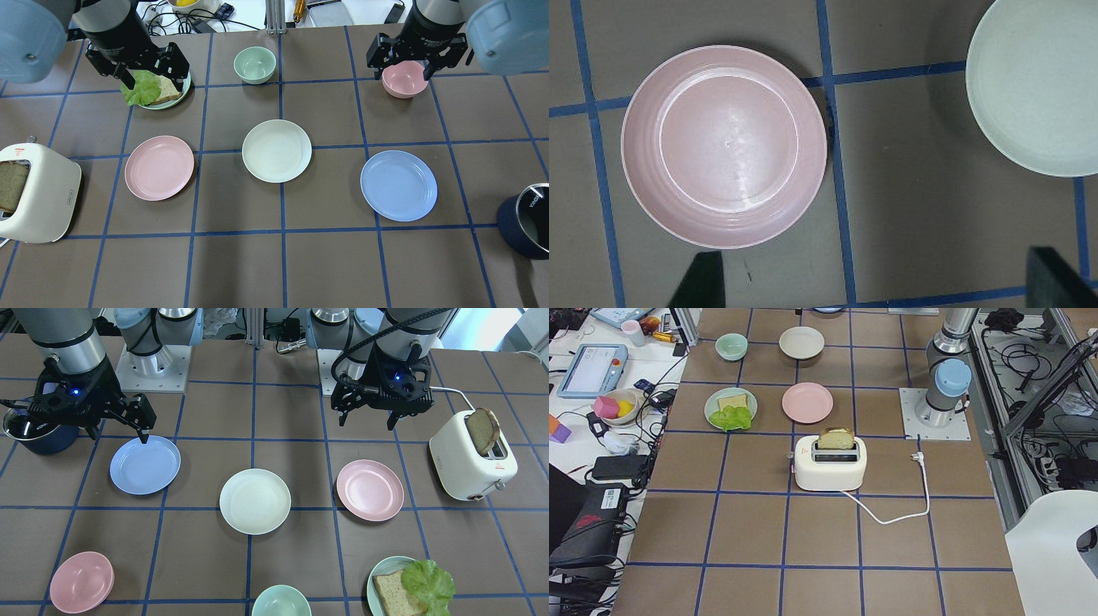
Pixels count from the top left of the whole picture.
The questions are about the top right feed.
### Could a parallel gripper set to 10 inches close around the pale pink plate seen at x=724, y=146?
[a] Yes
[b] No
a

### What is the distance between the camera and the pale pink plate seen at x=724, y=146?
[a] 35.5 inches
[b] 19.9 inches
b

